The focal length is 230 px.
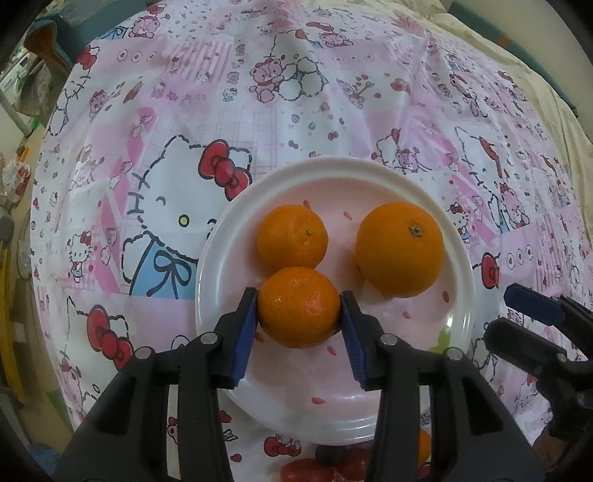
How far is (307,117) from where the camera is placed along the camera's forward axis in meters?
0.186

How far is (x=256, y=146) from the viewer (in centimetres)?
17.4

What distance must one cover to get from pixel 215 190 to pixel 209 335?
0.112 metres

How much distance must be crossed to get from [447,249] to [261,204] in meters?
0.147

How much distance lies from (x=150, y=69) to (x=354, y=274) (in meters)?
0.318

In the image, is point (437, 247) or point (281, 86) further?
point (281, 86)

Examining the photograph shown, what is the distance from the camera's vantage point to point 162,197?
0.483 ft

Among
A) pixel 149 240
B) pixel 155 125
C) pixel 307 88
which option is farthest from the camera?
pixel 307 88

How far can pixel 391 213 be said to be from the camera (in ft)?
0.420

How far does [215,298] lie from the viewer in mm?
123

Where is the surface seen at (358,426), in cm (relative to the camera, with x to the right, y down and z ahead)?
(3.9, 11.9, 10.4)

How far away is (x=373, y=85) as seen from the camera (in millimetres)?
215

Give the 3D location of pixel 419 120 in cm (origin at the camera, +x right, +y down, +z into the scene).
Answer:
(14.2, -13.7, 21.3)

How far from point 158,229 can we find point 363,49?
13.48 inches

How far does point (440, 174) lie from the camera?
0.615 feet

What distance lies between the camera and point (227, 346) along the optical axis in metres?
0.074

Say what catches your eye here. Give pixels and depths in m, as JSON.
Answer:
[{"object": "white plate", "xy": [460, 281], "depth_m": 0.144}, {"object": "small mandarin", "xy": [292, 237], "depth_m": 0.130}]

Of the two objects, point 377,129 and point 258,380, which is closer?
point 258,380
